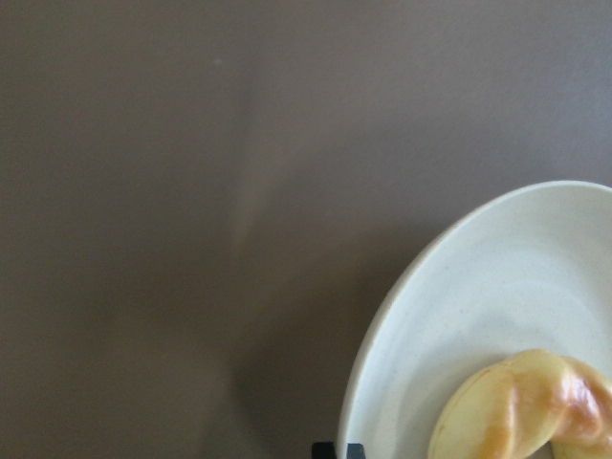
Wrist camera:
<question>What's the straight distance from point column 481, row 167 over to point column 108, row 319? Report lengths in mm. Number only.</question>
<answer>176</answer>
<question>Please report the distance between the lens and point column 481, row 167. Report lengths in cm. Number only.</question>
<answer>21.2</answer>
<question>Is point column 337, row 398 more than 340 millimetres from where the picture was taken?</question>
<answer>nope</answer>
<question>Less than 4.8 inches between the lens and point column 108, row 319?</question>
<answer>nope</answer>
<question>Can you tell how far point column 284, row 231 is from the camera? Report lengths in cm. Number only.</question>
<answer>18.5</answer>
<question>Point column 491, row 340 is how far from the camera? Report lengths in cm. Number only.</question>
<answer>18.7</answer>
